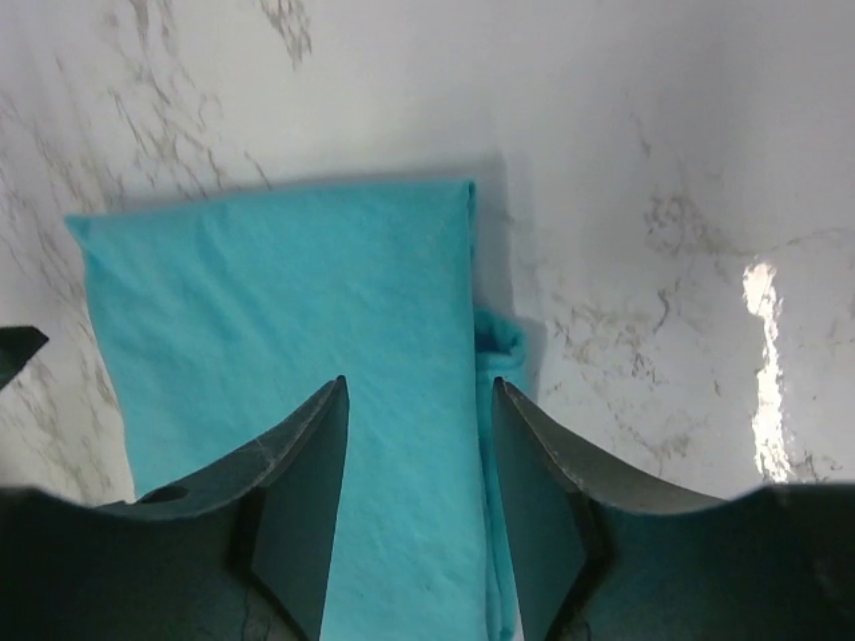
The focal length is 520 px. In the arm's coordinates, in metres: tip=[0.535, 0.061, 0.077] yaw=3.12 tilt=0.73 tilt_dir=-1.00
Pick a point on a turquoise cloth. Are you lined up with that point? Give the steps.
Turquoise cloth: pixel (233, 303)
Where the gripper would land if lowered vertically: (472, 351)
Offset right in the image ≈ -0.119 m
Offset up in the image ≈ 0.003 m
Image right, in the arm's axes = (cos(yaw), sin(yaw)) = (cos(3.12), sin(3.12)) = (-1.000, 0.022)
Image up, in the arm's axes = (-sin(yaw), cos(yaw)) = (-0.022, -1.000)
Move = offset right * image right + offset up * image up = -0.119 * (-1.000, 0.022) + 0.003 * (-0.022, -1.000) = (0.119, -0.006) m
Target = tip + move = (0.535, 0.061) + (0.119, -0.006) = (0.654, 0.055) m
Distance to move = sqrt(0.119^2 + (-0.006)^2) = 0.119 m
Lined up (within 0.02 m)? 0.119 >= 0.02, so no
